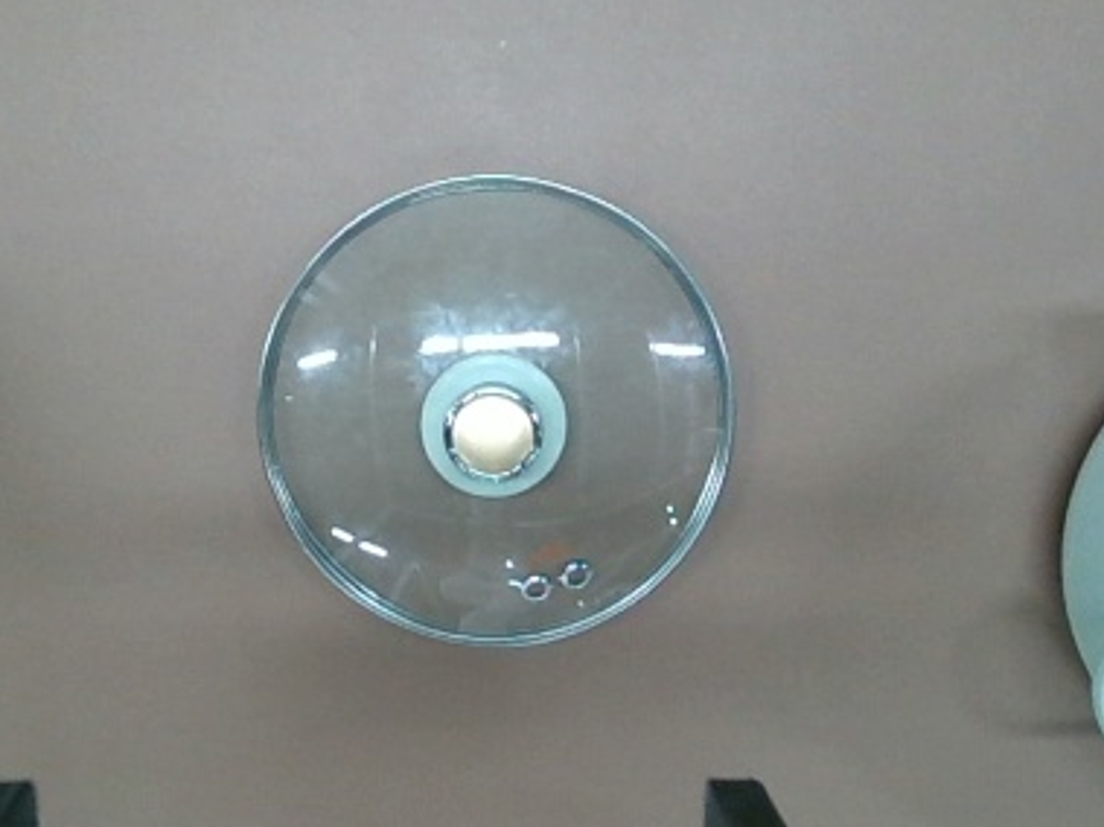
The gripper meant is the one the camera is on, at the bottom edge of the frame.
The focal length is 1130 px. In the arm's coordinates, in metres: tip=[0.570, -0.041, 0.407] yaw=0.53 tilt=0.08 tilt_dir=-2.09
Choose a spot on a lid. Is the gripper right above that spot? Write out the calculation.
Lid: at (499, 403)
Spot straight below the gripper: (476, 413)
Error right in the picture ≈ 0.011 m
Error up in the picture ≈ 0.004 m
Picture right, in the arm's axes = (cos(yaw), sin(yaw)) = (cos(0.53), sin(0.53)) = (0.863, 0.506)
Picture up, in the arm's axes = (-sin(yaw), cos(yaw)) = (-0.506, 0.863)
Move = error right * picture right + error up * picture up = 0.011 * (0.863, 0.506) + 0.004 * (-0.506, 0.863) = (0.007, 0.009) m
New position = tip + move = (0.570, -0.041) + (0.007, 0.009) = (0.577, -0.032) m
Length of the move = sqrt(0.007^2 + 0.009^2) = 0.011 m
Lined up (within 0.02 m)? 0.011 < 0.02, so yes
